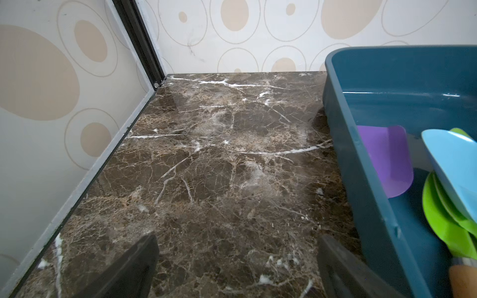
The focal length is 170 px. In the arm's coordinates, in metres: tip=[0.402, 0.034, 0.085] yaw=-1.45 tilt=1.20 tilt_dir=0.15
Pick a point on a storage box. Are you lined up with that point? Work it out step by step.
Storage box: pixel (366, 186)
Where the gripper would land if it went straight down: (243, 268)
Offset right in the image: about 0.095 m
Offset up in the image: about 0.036 m
Image right, in the arm's axes = (cos(yaw), sin(yaw)) = (cos(-1.45), sin(-1.45)) = (0.121, -0.993)
Image up, in the arm's axes = (-sin(yaw), cos(yaw)) = (0.993, 0.121)
Move = offset right * image right + offset up * image up = 0.095 * (0.121, -0.993) + 0.036 * (0.993, 0.121) = (0.047, -0.090) m
Goal = tip + move = (0.402, 0.034) + (0.047, -0.090) = (0.449, -0.056) m
Length of the move = sqrt(0.047^2 + (-0.090)^2) = 0.102 m
Lined up (within 0.02 m)? 0.102 >= 0.02, so no
